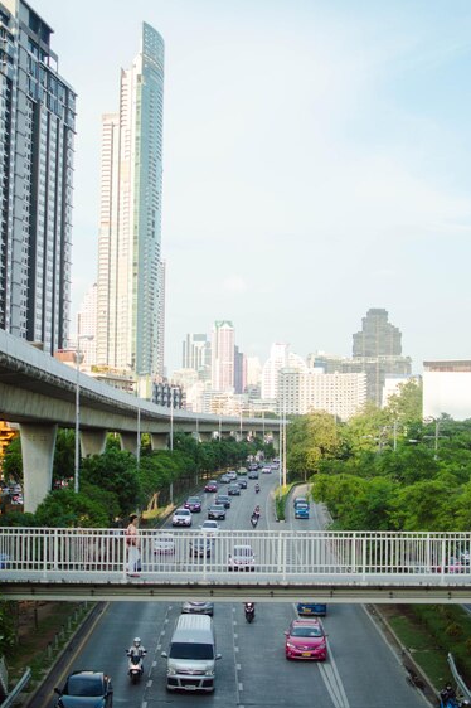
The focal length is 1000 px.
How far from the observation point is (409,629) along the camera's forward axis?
39089mm

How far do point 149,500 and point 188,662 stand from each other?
4833 cm

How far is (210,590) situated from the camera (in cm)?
2309

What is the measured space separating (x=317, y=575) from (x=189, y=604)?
60.9 feet

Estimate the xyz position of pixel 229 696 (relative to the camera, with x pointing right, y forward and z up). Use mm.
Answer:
(-167, 29337, -10055)

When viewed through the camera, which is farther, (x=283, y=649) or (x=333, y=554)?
(x=283, y=649)

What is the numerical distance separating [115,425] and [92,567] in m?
55.0

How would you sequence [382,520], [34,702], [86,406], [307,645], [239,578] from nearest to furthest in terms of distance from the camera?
[239,578]
[34,702]
[307,645]
[382,520]
[86,406]

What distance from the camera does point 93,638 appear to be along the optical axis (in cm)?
3723

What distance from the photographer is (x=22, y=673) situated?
3021 cm

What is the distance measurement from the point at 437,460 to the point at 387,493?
1271cm

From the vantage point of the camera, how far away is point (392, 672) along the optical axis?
33.1m

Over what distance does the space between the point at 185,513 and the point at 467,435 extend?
2344 centimetres

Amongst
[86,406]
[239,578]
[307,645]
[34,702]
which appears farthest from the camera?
[86,406]

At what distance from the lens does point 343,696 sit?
29808 millimetres

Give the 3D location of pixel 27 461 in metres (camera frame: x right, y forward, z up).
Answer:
(-10.88, 52.21, -5.63)

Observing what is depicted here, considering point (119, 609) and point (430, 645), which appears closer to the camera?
point (430, 645)

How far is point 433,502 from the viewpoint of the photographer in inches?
1491

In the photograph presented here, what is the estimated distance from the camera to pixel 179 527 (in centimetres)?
7218

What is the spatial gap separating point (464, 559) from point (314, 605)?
50.1 ft

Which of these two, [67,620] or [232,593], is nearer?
[232,593]

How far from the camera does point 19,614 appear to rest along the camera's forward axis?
3908cm

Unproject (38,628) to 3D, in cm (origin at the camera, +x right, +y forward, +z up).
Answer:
(-743, 3761, -1032)
